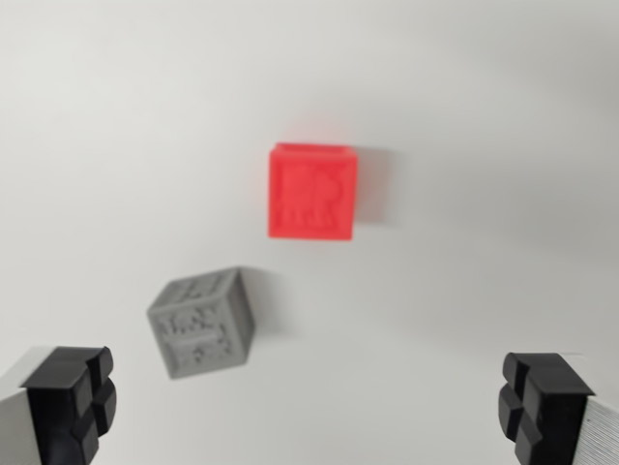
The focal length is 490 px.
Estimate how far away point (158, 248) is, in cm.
36.7
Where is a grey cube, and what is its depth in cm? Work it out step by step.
Position in the image: (200, 319)
Edges: (155, 334), (250, 312)
Size in the image = √((250 - 155)² + (334 - 312)²) = 98 px
Actual size ≈ 6.9 cm
Depth = focal length · actual size / size in the image = 490 · 6.9 / 98 = 34.5 cm
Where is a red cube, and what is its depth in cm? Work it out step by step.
Position in the image: (312, 176)
Edges: (269, 190), (354, 193)
Size in the image = √((354 - 269)² + (193 - 190)²) = 85 px
Actual size ≈ 5.2 cm
Depth = focal length · actual size / size in the image = 490 · 5.2 / 85 = 30.0 cm
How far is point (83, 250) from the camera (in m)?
0.368
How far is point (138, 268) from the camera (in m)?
0.372
